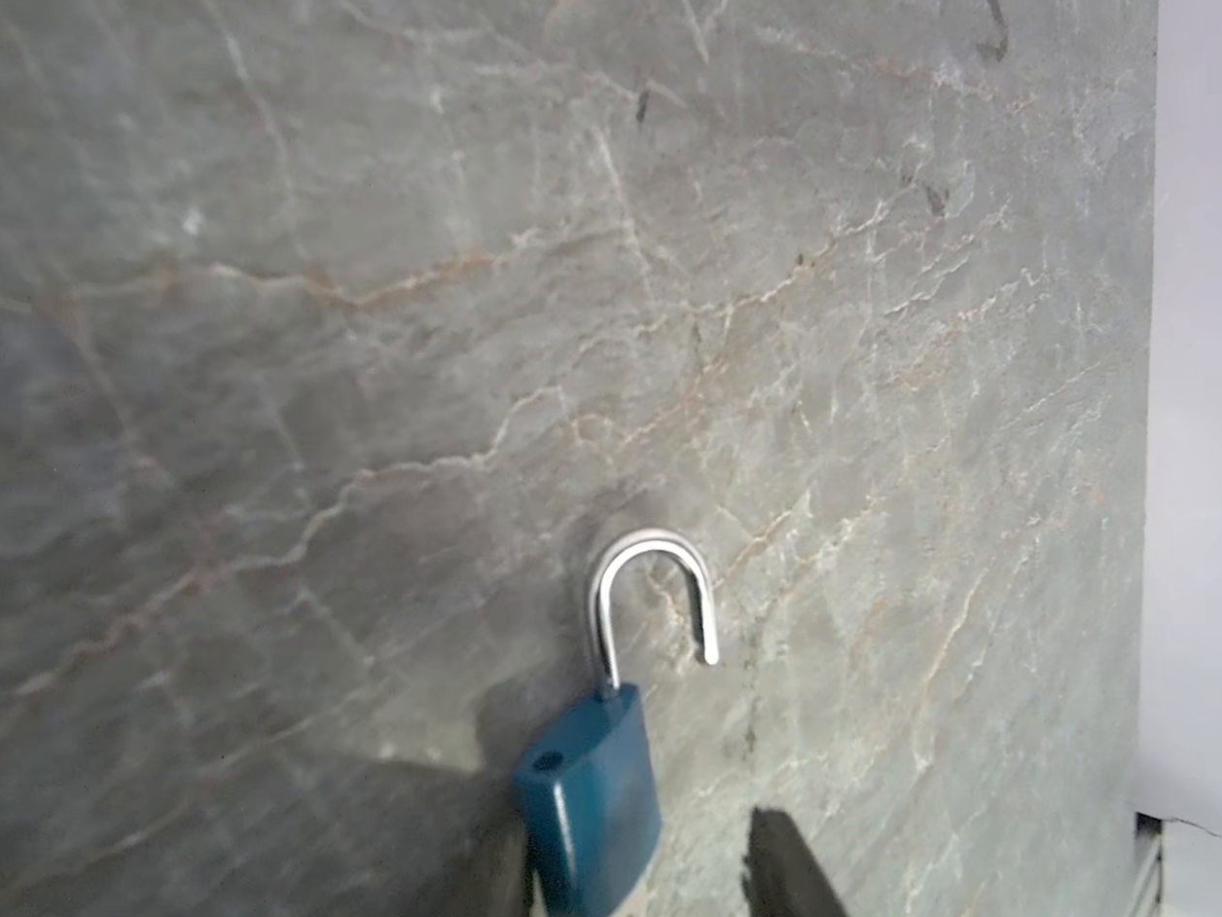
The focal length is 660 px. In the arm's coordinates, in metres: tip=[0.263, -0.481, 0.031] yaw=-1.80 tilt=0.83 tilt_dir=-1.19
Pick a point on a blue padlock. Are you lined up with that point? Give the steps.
Blue padlock: at (595, 819)
Going straight down, the gripper lands at: (610, 855)
Error right in the image ≈ -0.003 m
Error up in the image ≈ 0.007 m
Image right, in the arm's axes = (cos(yaw), sin(yaw)) = (cos(-1.80), sin(-1.80)) = (-0.227, -0.974)
Image up, in the arm's axes = (-sin(yaw), cos(yaw)) = (0.974, -0.227)
Move = error right * image right + error up * image up = -0.003 * (-0.227, -0.974) + 0.007 * (0.974, -0.227) = (0.007, 0.001) m
Goal = tip + move = (0.263, -0.481) + (0.007, 0.001) = (0.270, -0.480) m
Length of the move = sqrt(0.007^2 + 0.001^2) = 0.007 m
Lined up (within 0.02 m)? 0.007 < 0.02, so yes
